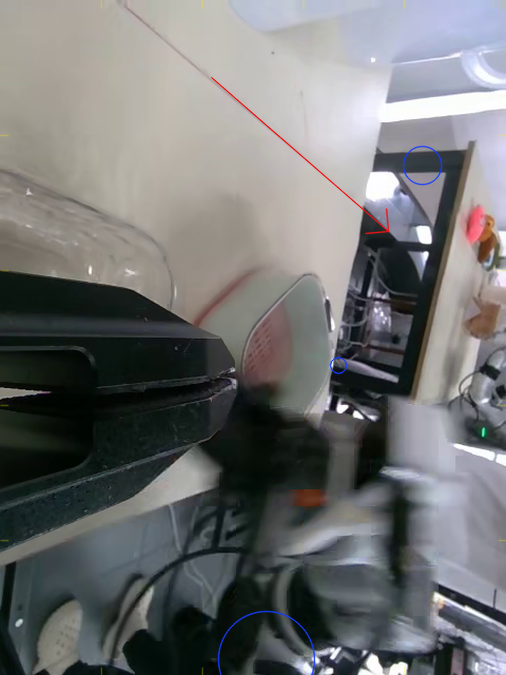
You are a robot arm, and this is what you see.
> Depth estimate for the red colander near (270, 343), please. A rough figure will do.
The red colander near (270, 343) sits about 460 mm away.
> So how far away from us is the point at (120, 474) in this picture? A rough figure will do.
61 mm or so.
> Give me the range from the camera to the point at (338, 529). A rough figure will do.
185 mm or so.
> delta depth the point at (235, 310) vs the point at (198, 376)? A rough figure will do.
293 mm, approximately.
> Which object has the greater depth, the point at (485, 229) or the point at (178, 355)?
The more distant is the point at (485, 229).
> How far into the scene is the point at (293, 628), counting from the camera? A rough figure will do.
Roughly 292 mm.
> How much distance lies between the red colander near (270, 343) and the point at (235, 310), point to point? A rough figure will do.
Straight line: 104 mm.
